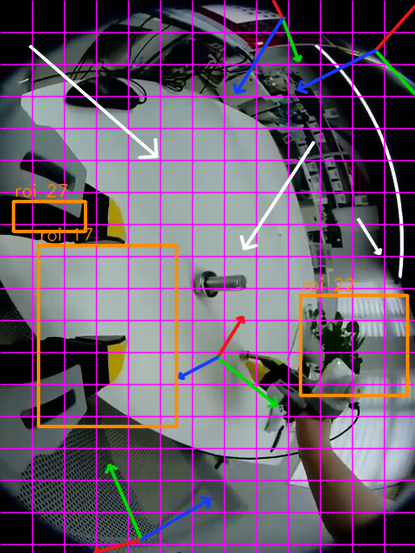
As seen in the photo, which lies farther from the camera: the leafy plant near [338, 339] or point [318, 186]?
point [318, 186]

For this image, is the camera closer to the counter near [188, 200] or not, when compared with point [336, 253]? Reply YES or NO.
YES

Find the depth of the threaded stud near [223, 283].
22.3 cm

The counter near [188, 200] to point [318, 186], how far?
340.5 cm

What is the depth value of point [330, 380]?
18.3 cm

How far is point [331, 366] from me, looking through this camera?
19.6 cm

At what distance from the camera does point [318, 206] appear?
262.4 cm

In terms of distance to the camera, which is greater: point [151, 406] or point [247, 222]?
point [247, 222]

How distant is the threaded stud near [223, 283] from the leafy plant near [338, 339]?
89.0 cm

